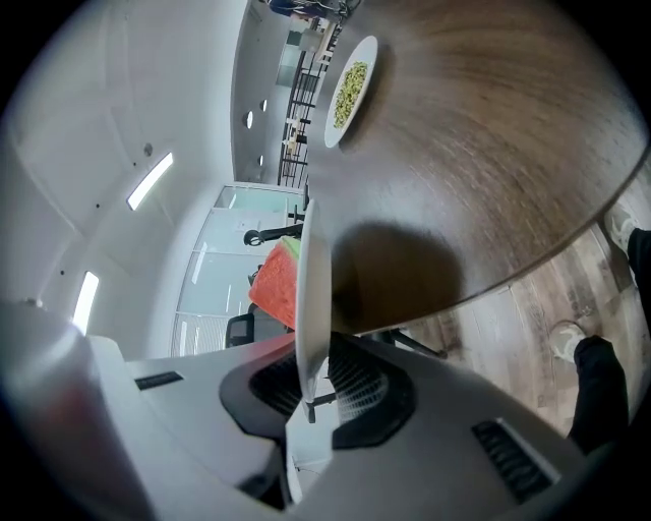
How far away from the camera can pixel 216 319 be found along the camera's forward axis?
1.89m

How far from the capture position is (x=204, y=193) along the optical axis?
2930 millimetres

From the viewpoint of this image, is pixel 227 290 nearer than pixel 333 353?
No

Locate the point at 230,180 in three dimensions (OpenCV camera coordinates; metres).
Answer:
(-2.404, -1.991, 3.297)

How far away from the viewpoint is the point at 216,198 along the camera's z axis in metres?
2.96

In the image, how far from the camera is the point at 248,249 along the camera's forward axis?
2.61 meters

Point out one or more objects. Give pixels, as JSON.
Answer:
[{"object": "red slice", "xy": [278, 285]}]

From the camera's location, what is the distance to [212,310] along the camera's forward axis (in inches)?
75.90

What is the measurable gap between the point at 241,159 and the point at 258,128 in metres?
1.02

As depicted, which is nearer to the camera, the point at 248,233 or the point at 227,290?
the point at 248,233

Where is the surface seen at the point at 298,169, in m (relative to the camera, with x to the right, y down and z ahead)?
(-0.696, -2.377, 3.710)

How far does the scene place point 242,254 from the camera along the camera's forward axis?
8.289ft

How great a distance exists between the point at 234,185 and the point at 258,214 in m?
1.31

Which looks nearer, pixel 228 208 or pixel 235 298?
pixel 235 298

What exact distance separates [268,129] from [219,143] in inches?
57.48

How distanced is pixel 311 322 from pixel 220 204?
13.107 ft

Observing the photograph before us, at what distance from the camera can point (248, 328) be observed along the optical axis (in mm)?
887

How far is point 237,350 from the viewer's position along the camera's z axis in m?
0.07
